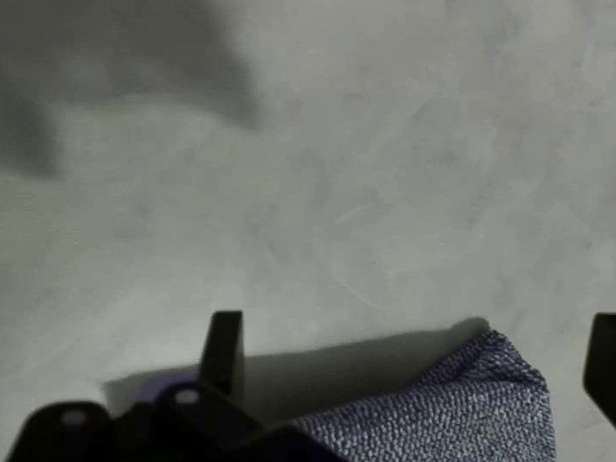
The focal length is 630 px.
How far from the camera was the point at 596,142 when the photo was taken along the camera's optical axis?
0.354 m

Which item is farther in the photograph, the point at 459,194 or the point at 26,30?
the point at 459,194

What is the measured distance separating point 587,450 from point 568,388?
0.150 ft

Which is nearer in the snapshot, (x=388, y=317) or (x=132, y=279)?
(x=132, y=279)

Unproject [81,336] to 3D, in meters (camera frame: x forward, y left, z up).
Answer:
(0.241, 0.087, -0.040)

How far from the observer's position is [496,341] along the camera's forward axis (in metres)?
0.315

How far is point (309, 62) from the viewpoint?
0.895 ft

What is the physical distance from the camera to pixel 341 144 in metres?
0.283

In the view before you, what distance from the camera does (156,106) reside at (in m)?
0.246

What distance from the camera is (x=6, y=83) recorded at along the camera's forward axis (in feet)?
0.730

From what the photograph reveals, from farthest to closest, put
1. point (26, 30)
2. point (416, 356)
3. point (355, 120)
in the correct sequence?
point (416, 356), point (355, 120), point (26, 30)

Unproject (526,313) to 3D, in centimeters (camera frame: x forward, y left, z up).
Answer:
(34.2, -11.8, -4.5)

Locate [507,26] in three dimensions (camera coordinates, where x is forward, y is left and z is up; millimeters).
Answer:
(319, -98, 100)

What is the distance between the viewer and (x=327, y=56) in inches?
10.88

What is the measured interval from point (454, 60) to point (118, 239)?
177 millimetres

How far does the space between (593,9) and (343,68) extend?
0.514 ft

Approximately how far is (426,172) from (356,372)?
0.101 m

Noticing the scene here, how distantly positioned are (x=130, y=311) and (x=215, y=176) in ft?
0.210

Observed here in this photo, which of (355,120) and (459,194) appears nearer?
(355,120)

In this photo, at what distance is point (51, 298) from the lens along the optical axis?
235mm

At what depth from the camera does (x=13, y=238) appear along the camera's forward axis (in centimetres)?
22.8

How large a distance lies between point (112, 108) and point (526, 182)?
21.0 centimetres

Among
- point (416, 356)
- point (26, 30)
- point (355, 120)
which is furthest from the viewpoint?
point (416, 356)
